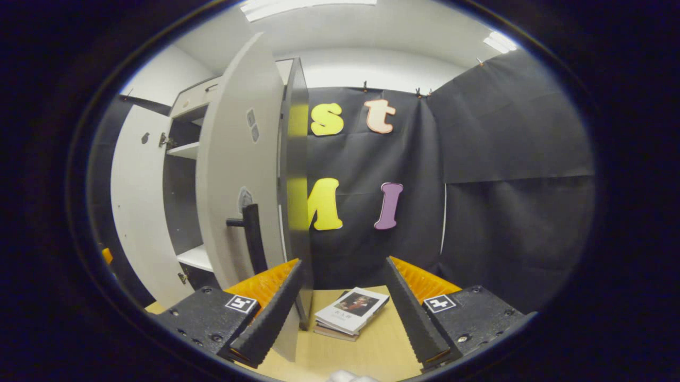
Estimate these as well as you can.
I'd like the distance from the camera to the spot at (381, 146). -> 898 millimetres
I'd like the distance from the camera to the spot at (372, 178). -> 904 millimetres
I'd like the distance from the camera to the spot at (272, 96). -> 280 millimetres
